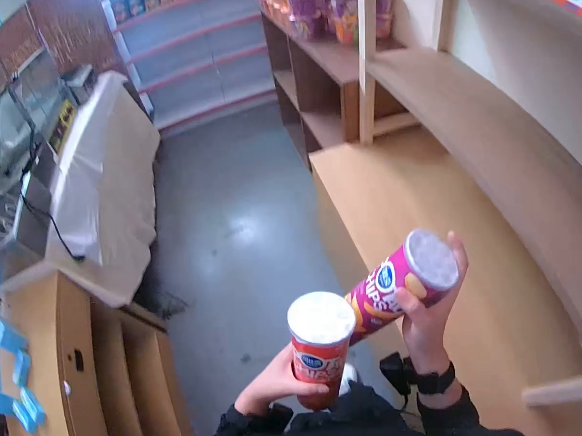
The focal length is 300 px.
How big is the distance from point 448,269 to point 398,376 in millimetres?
183

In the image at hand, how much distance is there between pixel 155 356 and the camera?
1.188 m

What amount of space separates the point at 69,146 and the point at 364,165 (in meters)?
1.282

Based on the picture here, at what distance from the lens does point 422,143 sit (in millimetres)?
921

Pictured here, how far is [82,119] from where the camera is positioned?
119.1 centimetres

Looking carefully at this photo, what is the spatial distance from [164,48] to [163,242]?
58.06 inches

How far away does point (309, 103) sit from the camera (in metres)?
1.332

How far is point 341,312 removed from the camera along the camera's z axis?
11.75 inches

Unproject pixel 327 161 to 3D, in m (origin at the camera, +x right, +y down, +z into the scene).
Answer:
(0.124, -0.191, 0.993)

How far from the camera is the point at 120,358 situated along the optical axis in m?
0.938

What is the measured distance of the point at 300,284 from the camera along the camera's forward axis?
1423 mm

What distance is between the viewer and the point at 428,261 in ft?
0.889

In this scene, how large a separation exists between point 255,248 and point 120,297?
2.454ft

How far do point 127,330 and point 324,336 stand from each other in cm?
114.1

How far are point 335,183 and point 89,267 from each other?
0.962m

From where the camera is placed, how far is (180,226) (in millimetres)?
1758

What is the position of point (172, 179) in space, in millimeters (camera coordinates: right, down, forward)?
(-853, -269, 1998)

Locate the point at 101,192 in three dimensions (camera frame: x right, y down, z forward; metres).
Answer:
(-0.904, -0.112, 1.197)
